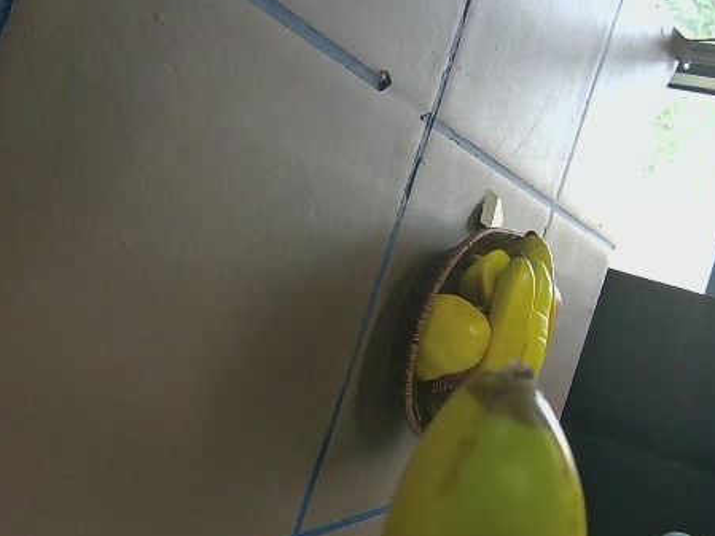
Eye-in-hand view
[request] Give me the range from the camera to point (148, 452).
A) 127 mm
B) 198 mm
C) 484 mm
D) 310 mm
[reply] C
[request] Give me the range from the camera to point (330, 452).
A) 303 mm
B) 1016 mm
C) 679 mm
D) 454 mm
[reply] C
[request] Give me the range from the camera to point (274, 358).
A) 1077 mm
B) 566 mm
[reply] B
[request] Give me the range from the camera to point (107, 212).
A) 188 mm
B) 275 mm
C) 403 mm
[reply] C
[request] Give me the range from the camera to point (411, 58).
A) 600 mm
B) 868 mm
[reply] A
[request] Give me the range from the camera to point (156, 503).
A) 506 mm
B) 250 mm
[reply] A
